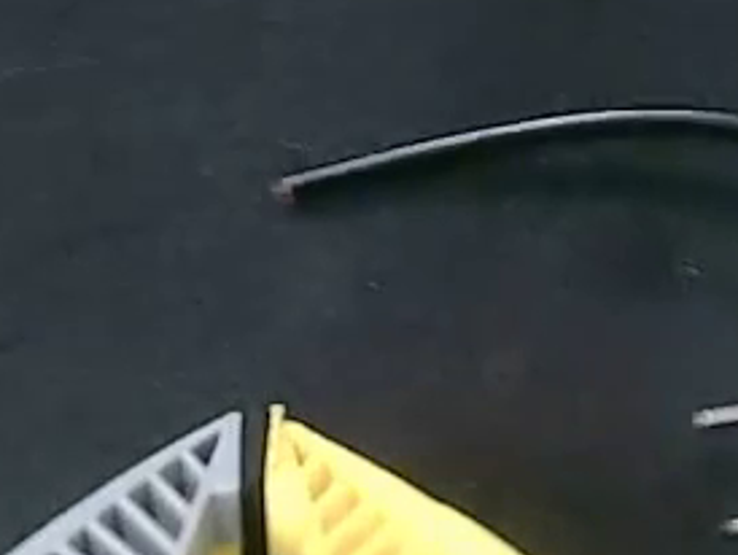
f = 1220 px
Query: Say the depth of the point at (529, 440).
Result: About 15.3cm.
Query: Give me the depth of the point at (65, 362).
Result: The camera is 15.7cm from the point at (65, 362).
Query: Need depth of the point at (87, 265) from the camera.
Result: I'd estimate 16.0cm.
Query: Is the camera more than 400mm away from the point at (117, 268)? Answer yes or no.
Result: No
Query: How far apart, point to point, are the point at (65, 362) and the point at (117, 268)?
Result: The distance is about 1.4cm.
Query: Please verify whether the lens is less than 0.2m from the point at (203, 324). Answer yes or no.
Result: Yes
